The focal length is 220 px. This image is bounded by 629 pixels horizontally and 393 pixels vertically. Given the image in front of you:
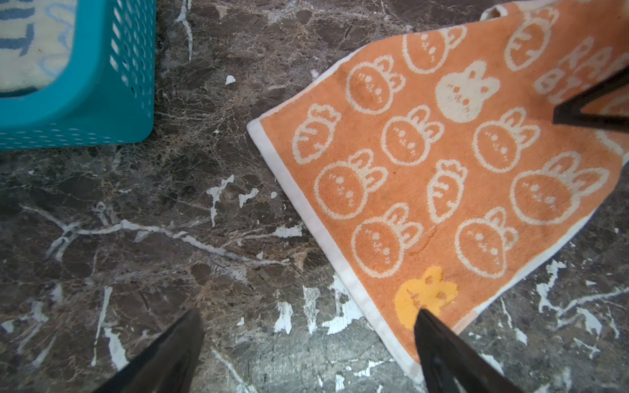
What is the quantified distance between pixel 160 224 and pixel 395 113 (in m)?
0.238

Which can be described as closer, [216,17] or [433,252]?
[433,252]

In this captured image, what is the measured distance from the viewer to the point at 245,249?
19.4 cm

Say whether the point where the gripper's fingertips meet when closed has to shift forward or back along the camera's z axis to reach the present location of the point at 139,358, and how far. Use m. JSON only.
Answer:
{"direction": "back", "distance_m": 0.025}

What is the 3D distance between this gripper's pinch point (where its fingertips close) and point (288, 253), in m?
0.103

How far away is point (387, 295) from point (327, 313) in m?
0.054

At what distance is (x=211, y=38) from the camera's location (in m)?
0.223

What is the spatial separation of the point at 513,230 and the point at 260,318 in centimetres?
24.3

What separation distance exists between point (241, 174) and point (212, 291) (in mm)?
98

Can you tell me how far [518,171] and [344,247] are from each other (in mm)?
185

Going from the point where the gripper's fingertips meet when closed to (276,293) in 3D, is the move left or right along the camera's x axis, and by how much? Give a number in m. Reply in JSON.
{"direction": "left", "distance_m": 0.024}

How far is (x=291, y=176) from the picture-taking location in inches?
8.08

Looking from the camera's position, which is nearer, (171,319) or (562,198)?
(171,319)

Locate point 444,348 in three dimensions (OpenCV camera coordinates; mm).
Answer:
(46, 48, 74)

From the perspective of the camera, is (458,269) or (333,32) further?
(333,32)

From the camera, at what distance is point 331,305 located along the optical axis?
191 mm

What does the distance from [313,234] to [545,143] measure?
24.3 centimetres

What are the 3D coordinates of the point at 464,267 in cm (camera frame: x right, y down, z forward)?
(14.4, 6.1, 20.1)

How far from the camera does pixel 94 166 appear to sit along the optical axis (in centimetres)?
19.7

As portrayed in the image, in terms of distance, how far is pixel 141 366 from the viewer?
0.214ft

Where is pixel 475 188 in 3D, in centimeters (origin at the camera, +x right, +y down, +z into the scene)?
(16.2, -0.7, 21.0)

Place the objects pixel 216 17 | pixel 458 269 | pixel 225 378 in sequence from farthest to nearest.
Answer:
pixel 216 17 → pixel 458 269 → pixel 225 378

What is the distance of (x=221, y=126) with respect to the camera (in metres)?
0.209

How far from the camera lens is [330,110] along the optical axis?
8.54 inches

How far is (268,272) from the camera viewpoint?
19.2 centimetres

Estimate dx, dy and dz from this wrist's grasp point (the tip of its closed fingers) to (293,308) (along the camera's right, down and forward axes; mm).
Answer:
(-10, 39, 95)

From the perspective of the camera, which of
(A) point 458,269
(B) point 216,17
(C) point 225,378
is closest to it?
(C) point 225,378
